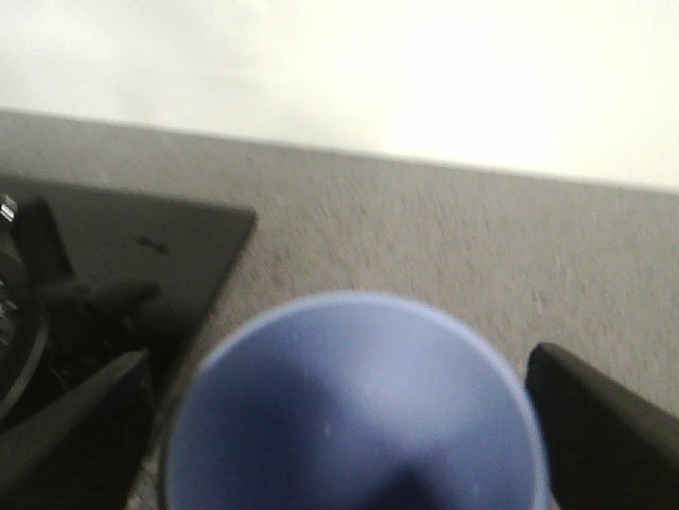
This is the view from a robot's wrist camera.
Operator: Does the blue cup located at (350, 401) lie closer than 0.03 meters to the tips of the claw?
Robot: yes
Operator: What is the Euclidean distance from the gripper fingertips to the black stove located at (111, 275)? A rough figure will do.
Robot: 0.22 meters
